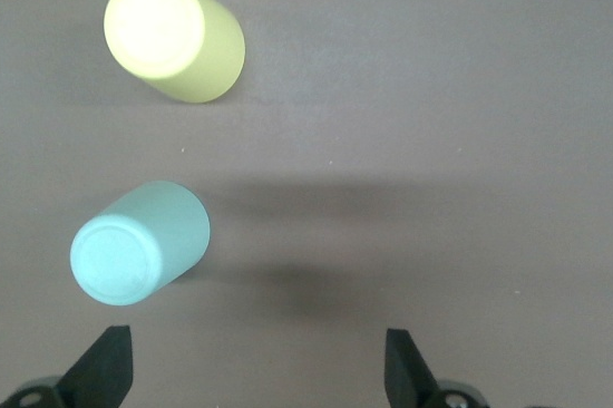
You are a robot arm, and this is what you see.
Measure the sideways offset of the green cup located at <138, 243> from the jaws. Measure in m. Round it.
0.08 meters left
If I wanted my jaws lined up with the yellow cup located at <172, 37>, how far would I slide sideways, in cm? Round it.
5 centimeters left
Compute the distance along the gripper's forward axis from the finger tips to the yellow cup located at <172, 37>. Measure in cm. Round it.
approx. 9 centimeters
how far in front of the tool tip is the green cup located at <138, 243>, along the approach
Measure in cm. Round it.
approx. 9 centimeters
